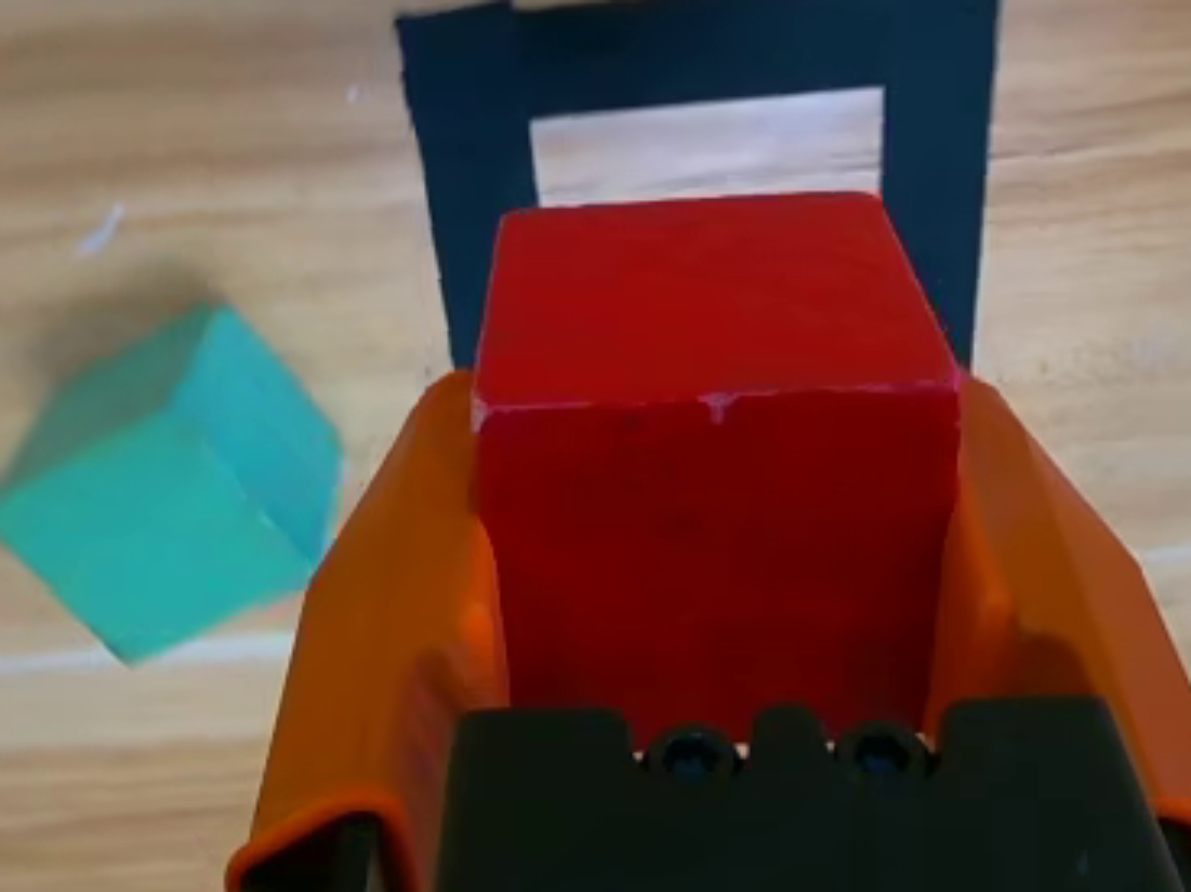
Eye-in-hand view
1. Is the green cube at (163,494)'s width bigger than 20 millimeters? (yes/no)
Yes
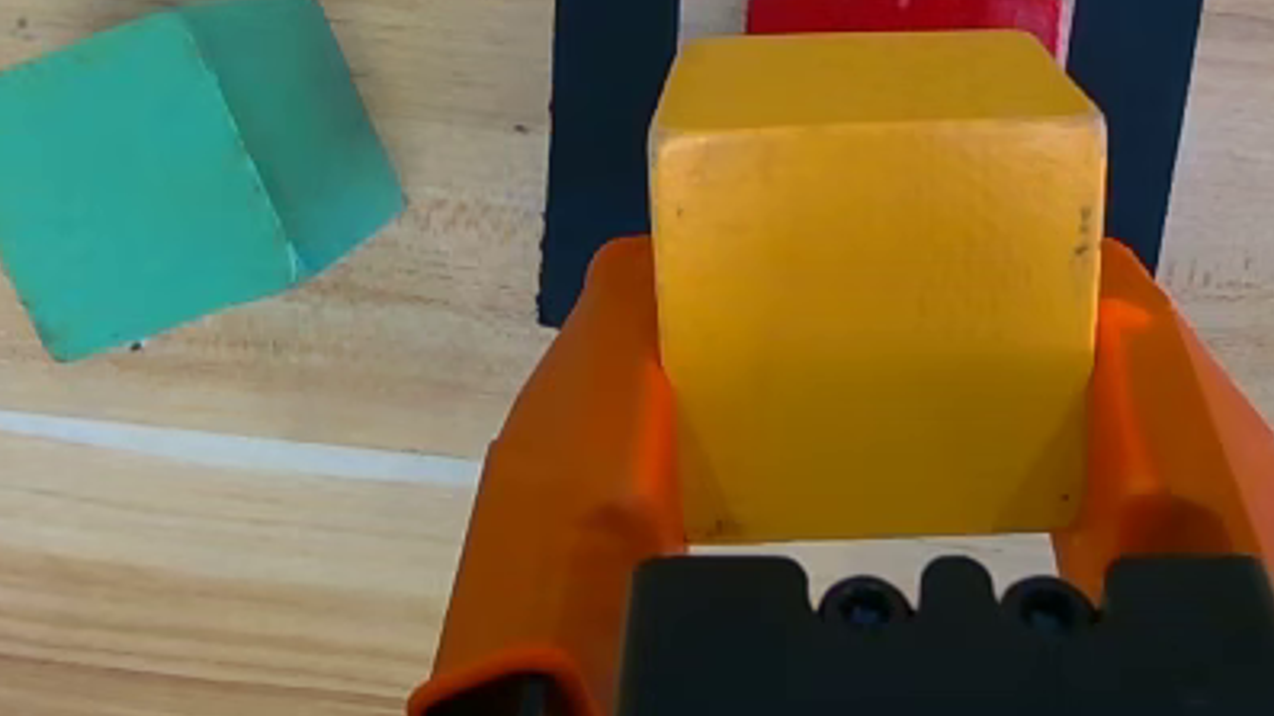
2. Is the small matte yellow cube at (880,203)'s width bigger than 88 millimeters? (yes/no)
No
